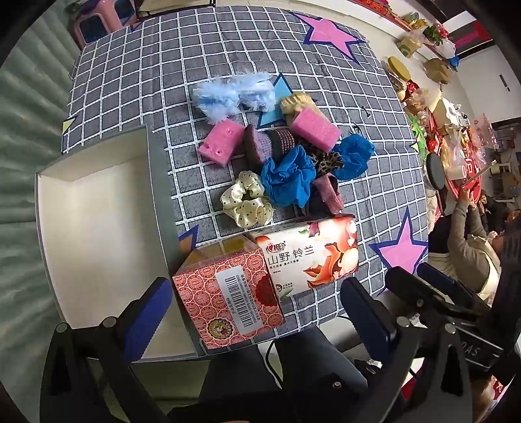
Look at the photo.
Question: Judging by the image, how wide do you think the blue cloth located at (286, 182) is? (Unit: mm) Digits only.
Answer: 73

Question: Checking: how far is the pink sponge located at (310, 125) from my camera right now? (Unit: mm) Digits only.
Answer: 256

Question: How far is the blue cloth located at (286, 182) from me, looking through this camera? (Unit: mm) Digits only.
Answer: 250

